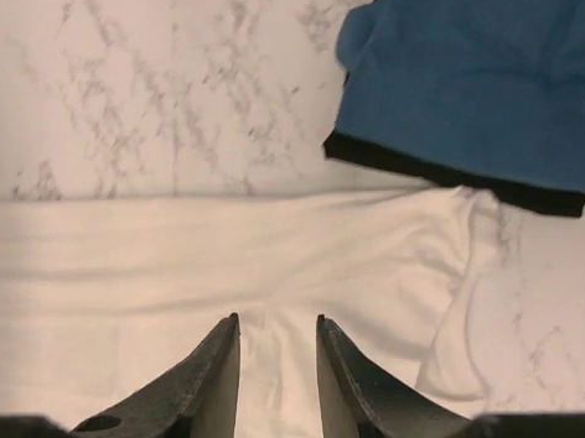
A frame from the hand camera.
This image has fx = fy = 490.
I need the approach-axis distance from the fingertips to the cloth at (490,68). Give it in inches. Estimated 10.6 in.
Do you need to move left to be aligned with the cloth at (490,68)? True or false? False.
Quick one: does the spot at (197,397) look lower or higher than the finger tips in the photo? The spot at (197,397) is lower in the photo.
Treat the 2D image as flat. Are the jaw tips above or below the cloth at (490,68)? The jaw tips appear below the cloth at (490,68) in the 2D image.
